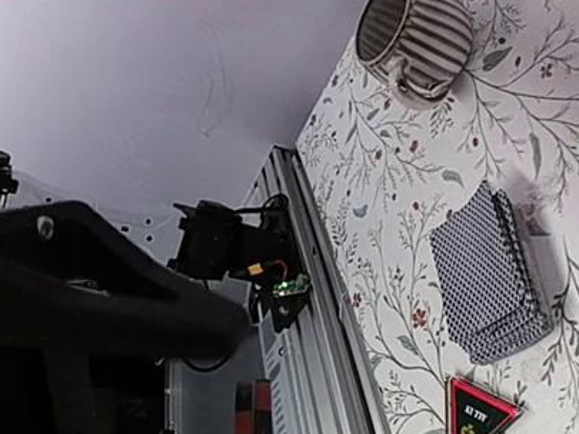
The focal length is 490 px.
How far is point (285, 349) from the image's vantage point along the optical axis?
54.2 cm

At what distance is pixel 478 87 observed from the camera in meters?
0.365

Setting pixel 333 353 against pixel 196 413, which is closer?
pixel 333 353

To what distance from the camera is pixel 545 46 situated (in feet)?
1.001

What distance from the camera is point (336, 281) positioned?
1.600 feet

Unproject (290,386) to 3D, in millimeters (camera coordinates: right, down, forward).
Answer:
(3, 182, 505)

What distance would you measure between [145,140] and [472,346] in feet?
1.955

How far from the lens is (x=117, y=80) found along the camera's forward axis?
2.183 feet

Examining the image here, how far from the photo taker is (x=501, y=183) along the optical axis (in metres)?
0.320

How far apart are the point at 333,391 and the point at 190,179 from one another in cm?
46.7

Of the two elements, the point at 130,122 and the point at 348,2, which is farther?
the point at 130,122

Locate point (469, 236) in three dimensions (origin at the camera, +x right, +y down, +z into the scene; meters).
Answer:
(0.117, 0.012, 0.301)

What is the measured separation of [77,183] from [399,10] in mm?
585

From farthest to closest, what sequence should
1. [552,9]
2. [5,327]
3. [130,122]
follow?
[130,122], [552,9], [5,327]

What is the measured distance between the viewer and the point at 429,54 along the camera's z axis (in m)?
0.355

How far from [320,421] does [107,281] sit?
0.367 m

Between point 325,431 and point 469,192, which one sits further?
point 325,431

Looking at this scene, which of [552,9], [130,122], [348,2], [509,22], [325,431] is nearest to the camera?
[552,9]

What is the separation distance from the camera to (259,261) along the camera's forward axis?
1.876ft

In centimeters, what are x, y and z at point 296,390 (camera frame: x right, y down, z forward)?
(0.9, 18.2, 49.1)

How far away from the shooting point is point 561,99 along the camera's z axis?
0.285 metres

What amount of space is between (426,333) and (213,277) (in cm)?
27.4

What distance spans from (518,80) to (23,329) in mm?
351
